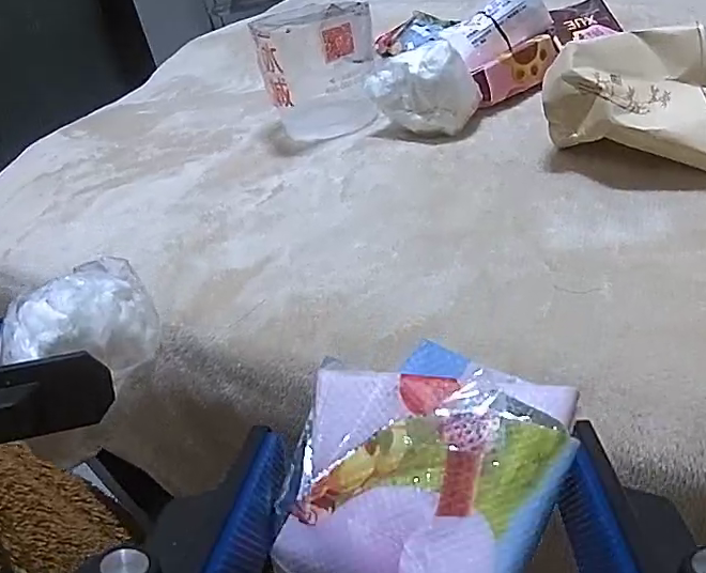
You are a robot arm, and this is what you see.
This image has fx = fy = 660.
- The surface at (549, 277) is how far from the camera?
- 25.5 cm
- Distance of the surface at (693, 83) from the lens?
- 27.6 cm
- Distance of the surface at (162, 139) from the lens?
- 45.5 cm
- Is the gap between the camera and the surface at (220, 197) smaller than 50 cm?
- yes
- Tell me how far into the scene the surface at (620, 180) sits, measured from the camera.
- 28.6 cm
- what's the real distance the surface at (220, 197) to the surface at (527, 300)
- 19.1 cm
